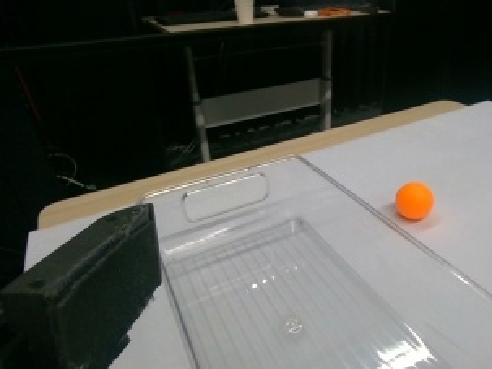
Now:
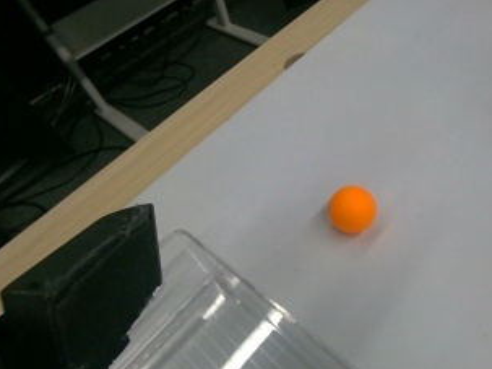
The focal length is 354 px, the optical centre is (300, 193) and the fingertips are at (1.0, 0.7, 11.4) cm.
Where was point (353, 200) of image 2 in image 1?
[415, 191]
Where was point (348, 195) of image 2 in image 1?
[412, 187]
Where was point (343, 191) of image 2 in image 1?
[409, 184]
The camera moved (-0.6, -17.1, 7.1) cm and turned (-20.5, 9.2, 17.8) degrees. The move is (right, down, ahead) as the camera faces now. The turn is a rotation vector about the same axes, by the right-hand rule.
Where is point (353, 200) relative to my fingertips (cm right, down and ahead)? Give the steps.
Same point in image 1: (415, 191)
Lens distortion: small
Without the rotation = (415, 191) rotated by (20.5, -9.2, -17.8) degrees = (335, 34)
Disparity in y = 34 - 200 = -166 px
Pixels from centre = 34 - 193 = -159 px
Depth = (focal length × move down - pixels from centre × move ahead) / disparity = (354 × (-17.1) - (-159) × 7.1) / (-166) = (-6053.4 - (-1128.9)) / (-166) = -4924.5 / (-166) = 29.7 cm
Right of the camera = (x - centre x) × depth / focal length = (353 - 300) × 29.7 / 354 = 4.4 cm
Down from the camera = (y - centre y) × depth / focal length = (200 - 193) × 29.7 / 354 = 0.6 cm
From the fingertips = (right, down, depth) - fingertips = (4.4, 0.6, 29.7) - (1.0, 0.7, 11.4) = (3.4, -0.1, 18.3) cm
If I closed now, would that point be between the fingertips? no
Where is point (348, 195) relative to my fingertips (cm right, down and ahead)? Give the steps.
Same point in image 1: (412, 187)
Lens distortion: small
Without the rotation = (412, 187) rotated by (20.5, -9.2, -17.8) degrees = (331, 30)
Disparity in y = 30 - 195 = -165 px
Pixels from centre = 30 - 193 = -163 px
Depth = (focal length × move down - pixels from centre × move ahead) / disparity = (354 × (-17.1) - (-163) × 7.1) / (-165) = (-6053.4 - (-1157.3)) / (-165) = -4896.1 / (-165) = 29.7 cm
Right of the camera = (x - centre x) × depth / focal length = (348 - 300) × 29.7 / 354 = 4.0 cm
Down from the camera = (y - centre y) × depth / focal length = (195 - 193) × 29.7 / 354 = 0.2 cm
From the fingertips = (right, down, depth) - fingertips = (4.0, 0.2, 29.7) - (1.0, 0.7, 11.4) = (3.0, -0.5, 18.3) cm
If I closed now, would that point be between the fingertips? no
